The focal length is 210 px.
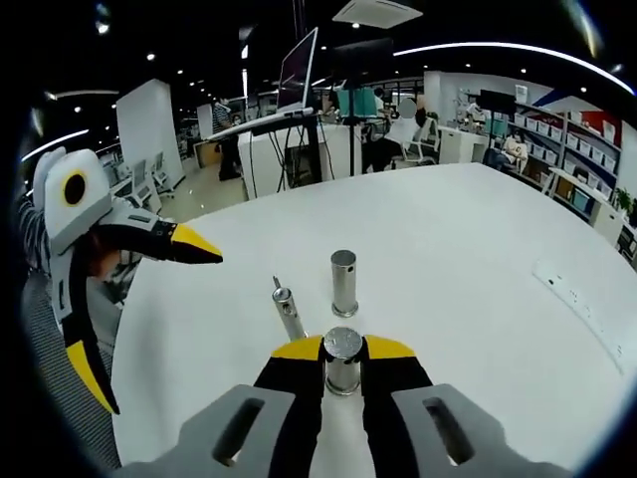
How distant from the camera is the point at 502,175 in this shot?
1.983 feet

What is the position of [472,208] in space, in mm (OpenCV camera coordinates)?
(291, -72, 362)

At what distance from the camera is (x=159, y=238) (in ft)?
0.427

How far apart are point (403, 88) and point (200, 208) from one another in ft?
18.102

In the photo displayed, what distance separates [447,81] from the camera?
367.6 cm

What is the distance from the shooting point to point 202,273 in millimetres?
248

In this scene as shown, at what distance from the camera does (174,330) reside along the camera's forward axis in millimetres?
171

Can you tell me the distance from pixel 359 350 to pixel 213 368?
14.0cm

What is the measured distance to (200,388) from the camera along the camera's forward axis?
124mm

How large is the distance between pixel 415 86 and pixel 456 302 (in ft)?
20.585

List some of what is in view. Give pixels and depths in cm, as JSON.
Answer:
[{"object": "gripped pin", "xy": [344, 346], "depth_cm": 10.2}]

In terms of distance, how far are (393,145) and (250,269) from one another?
230.4 cm

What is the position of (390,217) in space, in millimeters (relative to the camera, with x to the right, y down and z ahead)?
(98, -43, 339)

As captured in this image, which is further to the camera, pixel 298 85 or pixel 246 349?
pixel 298 85

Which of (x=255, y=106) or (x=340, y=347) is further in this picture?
(x=255, y=106)

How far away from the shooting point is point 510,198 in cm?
41.6

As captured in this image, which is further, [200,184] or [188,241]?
[200,184]

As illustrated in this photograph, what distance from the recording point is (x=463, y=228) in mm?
304
